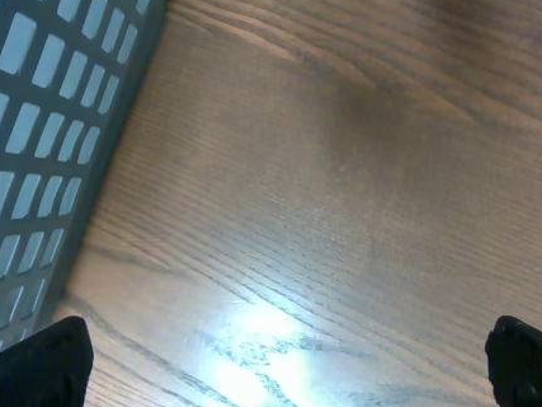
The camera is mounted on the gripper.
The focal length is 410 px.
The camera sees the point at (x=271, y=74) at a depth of 12 inches.
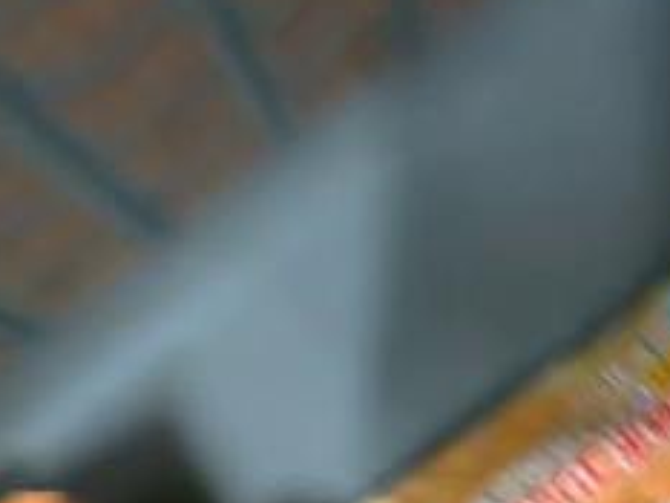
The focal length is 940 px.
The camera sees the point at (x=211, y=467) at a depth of 9 inches.
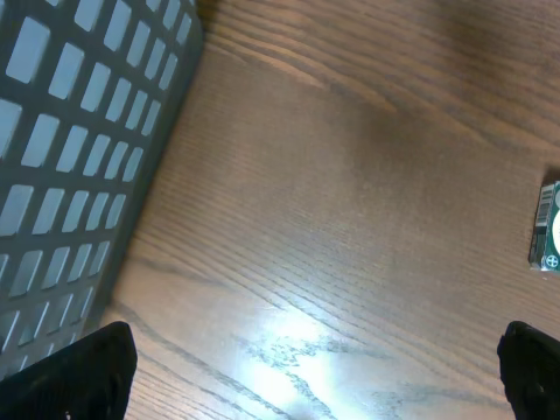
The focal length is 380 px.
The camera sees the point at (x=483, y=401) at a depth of 11 inches.
